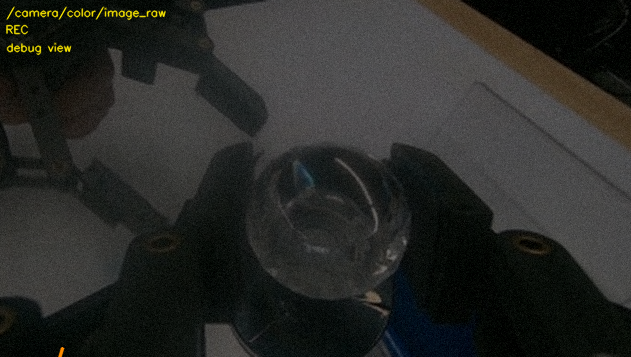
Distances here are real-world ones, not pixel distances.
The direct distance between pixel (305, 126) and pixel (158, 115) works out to 5.0 inches.
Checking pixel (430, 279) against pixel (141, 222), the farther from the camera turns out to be pixel (141, 222).
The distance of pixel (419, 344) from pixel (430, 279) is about 6.2 inches.
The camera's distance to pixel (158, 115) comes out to 13.4 inches.
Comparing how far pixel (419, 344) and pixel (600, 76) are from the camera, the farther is pixel (600, 76).
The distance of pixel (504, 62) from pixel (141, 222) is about 18.0 inches.
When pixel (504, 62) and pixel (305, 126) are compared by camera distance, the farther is pixel (504, 62).
